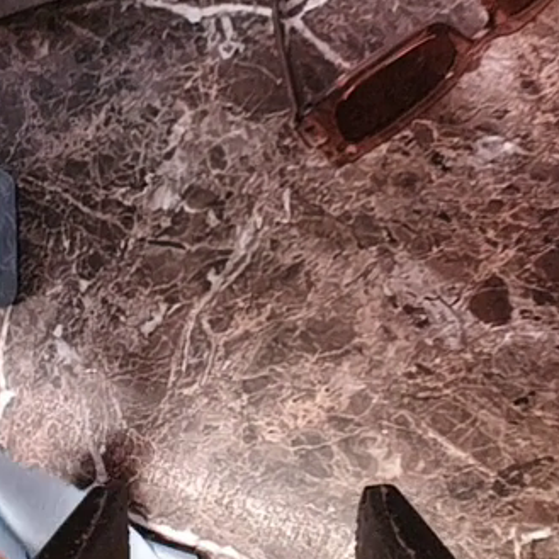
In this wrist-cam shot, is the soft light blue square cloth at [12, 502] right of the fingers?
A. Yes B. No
B
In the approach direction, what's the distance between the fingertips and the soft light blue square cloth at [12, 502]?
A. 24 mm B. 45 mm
B
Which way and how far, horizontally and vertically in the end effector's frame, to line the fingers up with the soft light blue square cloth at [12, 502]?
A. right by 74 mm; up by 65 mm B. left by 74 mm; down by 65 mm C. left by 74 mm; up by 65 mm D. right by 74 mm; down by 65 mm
B
